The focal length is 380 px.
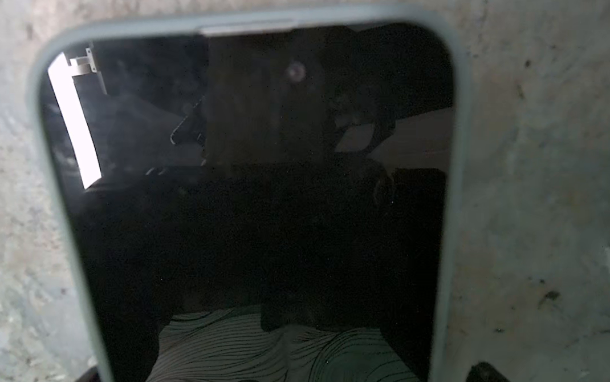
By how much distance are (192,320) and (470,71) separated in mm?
74

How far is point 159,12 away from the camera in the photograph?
0.221 feet

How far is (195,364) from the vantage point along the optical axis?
86 millimetres

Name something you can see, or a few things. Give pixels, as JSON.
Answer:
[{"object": "pale green phone case", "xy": [40, 114]}, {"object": "black phone", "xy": [256, 214]}]

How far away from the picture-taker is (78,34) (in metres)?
0.066

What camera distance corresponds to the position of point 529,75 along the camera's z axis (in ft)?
0.261

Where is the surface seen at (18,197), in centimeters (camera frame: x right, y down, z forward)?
(-6.0, 0.1, 7.7)

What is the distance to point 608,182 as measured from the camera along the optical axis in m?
0.091

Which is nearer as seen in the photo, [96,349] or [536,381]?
[96,349]

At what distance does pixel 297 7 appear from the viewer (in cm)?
7.0

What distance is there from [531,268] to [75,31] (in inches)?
4.33

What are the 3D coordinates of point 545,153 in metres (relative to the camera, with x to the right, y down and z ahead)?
(0.052, -0.008, 0.086)

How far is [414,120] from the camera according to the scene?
0.074 m

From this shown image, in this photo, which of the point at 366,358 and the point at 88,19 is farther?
the point at 366,358

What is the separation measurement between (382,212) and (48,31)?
7.1 centimetres

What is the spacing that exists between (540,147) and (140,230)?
0.085m

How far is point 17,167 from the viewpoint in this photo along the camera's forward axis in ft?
0.246

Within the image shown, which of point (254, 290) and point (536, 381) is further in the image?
point (536, 381)
